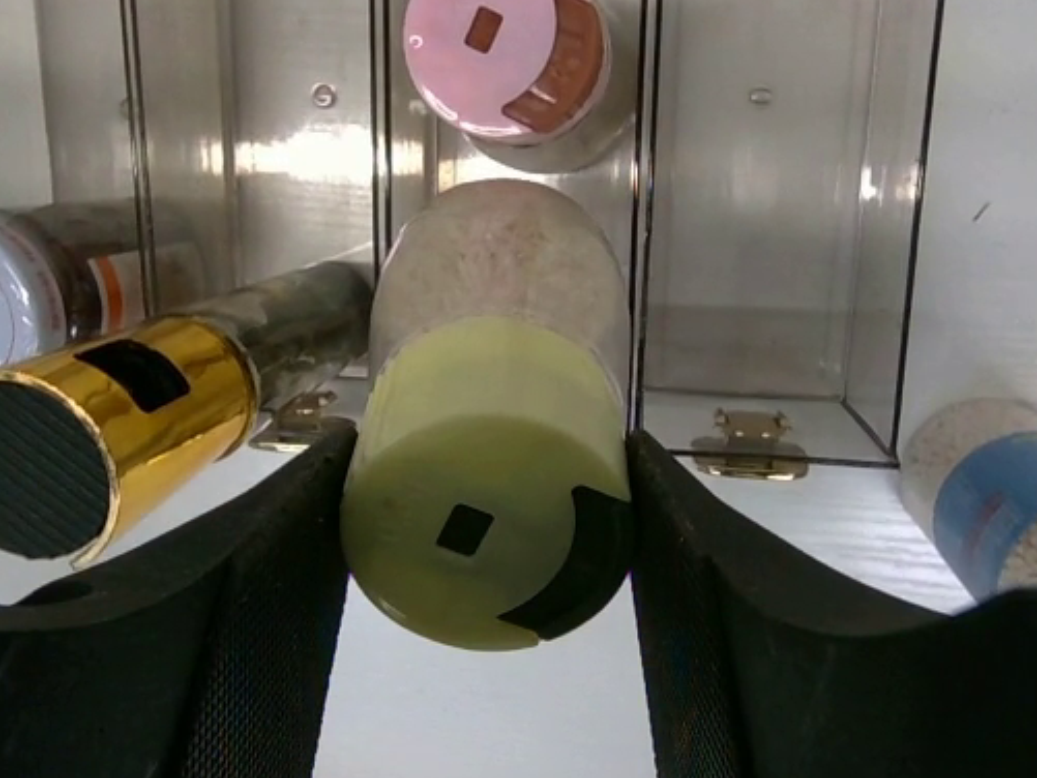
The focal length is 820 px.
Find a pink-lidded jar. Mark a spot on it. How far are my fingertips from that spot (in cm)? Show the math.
Where the fingertips would meet: at (491, 446), depth ≈ 14.9 cm
Pink-lidded jar: at (512, 52), depth ≈ 18.8 cm
Forward = object depth − fingertip depth = 18.8 − 14.9 = 3.9 cm
Right of the fingertips ≈ 0.3 cm
Down from the fingertips ≈ -8.6 cm
Distance = √(forward² + right² + down²) = √(3.9² + 0.3² + (-8.6)²) = 9.4 cm
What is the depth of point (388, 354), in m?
0.149
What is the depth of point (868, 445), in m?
0.305
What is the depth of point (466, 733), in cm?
35.4
